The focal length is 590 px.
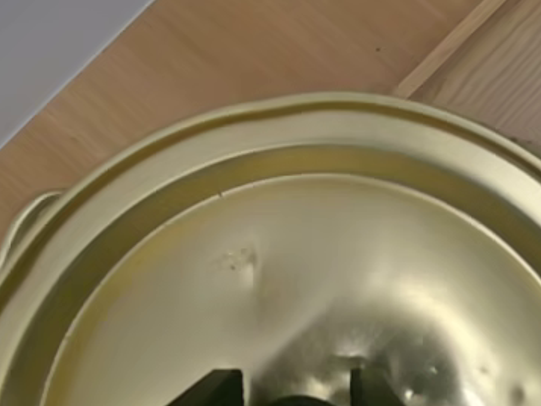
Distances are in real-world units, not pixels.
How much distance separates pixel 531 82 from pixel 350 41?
97 mm

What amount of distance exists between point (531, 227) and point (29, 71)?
311mm

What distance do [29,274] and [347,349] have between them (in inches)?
3.05

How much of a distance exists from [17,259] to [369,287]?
0.270 ft

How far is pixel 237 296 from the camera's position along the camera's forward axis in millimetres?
144

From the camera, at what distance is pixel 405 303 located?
0.135 meters

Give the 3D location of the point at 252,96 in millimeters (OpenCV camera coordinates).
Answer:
(-9, -57, 325)

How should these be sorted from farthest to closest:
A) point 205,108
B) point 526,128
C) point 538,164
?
point 205,108 → point 526,128 → point 538,164

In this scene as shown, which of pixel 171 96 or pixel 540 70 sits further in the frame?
pixel 171 96

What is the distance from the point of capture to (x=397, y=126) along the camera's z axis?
0.138 m

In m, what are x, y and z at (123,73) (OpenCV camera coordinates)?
(-0.079, -0.071, 0.345)

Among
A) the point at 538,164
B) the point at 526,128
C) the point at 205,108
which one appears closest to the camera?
the point at 538,164

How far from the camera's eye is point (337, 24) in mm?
325

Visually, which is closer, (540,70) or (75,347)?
(75,347)

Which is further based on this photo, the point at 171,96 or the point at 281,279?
the point at 171,96

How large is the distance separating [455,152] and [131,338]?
90mm

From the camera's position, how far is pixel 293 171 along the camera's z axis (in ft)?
0.482

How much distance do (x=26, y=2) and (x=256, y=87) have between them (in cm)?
15.0

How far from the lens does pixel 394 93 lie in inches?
11.08

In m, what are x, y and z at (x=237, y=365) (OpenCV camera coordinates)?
(-0.008, 0.039, 0.140)

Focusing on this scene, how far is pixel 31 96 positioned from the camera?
0.353 meters

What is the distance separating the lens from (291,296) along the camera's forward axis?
0.141 m

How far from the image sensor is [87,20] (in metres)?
0.359
